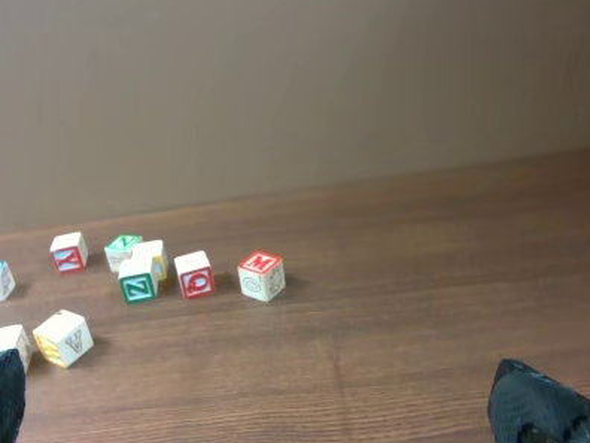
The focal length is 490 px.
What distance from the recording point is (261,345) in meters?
0.376

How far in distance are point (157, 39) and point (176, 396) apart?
1.276 feet

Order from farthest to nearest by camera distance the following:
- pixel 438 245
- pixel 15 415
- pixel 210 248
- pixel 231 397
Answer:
pixel 210 248 → pixel 438 245 → pixel 231 397 → pixel 15 415

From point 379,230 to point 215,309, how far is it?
19.4 cm

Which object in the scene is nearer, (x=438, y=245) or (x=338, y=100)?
(x=438, y=245)

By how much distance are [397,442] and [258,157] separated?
39.6 centimetres

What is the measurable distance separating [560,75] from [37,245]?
0.672 metres

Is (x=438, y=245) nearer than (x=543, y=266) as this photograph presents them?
No

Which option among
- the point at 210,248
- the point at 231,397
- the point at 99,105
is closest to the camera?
the point at 231,397

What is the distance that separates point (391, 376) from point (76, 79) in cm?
46.5

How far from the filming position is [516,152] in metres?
0.649

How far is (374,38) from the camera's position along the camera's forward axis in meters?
0.560

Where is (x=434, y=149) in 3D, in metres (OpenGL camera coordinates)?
(0.177, 0.093, -0.634)

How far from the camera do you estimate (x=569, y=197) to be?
1.759 feet

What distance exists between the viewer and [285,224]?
550 millimetres

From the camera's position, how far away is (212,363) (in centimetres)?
36.4

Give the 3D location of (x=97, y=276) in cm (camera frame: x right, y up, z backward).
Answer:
(-20.6, -5.7, -49.0)

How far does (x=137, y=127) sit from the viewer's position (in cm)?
57.4

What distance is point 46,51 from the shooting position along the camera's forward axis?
0.522 m

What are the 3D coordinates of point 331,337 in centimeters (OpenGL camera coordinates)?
(2.7, -8.9, -37.7)

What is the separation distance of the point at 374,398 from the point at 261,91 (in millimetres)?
380

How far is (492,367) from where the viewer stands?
0.336m

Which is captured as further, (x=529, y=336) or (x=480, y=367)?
(x=529, y=336)
